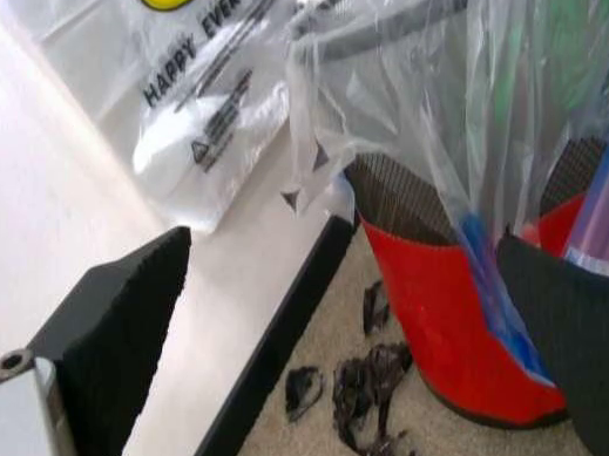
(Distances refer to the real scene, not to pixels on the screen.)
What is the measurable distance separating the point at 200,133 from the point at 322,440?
28.7 cm

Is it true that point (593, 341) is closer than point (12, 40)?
Yes

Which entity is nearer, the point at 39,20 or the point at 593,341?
the point at 593,341

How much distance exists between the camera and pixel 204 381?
456mm

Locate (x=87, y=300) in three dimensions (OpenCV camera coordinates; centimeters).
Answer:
(-4.8, 1.2, 8.4)

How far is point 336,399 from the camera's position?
0.444 metres

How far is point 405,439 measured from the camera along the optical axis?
37.8 centimetres

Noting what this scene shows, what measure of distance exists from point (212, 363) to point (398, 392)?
0.220 meters

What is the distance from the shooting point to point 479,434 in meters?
0.342

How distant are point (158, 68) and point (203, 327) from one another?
0.222 meters

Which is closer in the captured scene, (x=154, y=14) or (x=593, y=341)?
(x=593, y=341)

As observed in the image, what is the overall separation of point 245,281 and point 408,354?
0.209 meters

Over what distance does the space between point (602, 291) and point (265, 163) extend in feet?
1.412

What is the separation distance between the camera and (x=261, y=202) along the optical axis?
494mm

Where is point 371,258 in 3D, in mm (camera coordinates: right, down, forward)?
(97, 33, 548)

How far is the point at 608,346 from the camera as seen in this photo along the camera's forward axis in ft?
0.261

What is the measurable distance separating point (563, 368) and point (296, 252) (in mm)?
451

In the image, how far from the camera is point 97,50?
1.156ft

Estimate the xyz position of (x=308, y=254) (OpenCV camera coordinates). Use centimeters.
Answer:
(0.6, 2.9, 55.1)

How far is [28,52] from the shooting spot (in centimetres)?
33.6

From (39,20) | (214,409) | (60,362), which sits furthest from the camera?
(214,409)

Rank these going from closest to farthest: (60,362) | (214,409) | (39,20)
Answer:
(60,362) < (39,20) < (214,409)

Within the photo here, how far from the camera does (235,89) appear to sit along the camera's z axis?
43.0 centimetres
